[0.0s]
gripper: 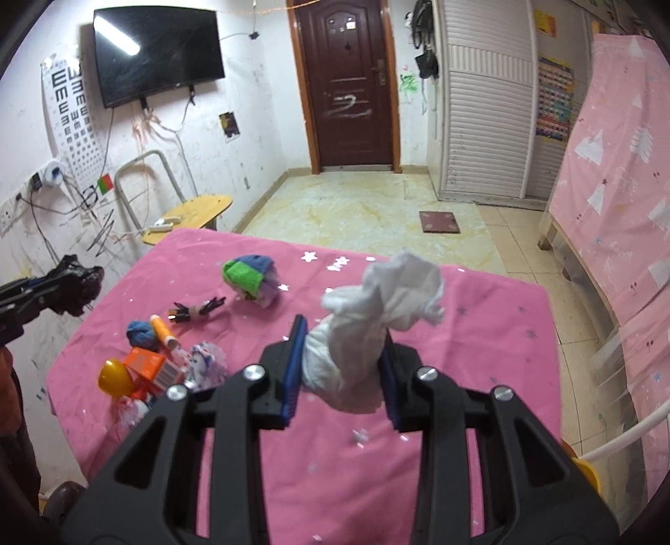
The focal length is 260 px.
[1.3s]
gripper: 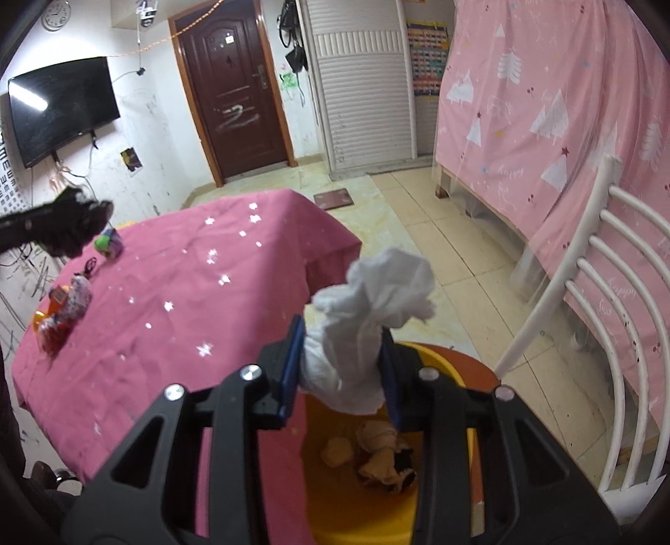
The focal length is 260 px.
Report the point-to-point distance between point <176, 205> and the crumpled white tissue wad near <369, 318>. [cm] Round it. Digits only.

258

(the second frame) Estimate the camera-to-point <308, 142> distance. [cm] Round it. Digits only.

242

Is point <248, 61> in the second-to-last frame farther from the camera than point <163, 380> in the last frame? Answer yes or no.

Yes

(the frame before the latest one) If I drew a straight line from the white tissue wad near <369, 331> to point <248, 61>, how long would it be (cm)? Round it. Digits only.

239

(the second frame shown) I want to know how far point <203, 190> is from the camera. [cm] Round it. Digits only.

247

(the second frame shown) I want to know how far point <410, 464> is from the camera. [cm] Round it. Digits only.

30

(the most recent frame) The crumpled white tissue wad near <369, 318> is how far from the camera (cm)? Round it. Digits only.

8

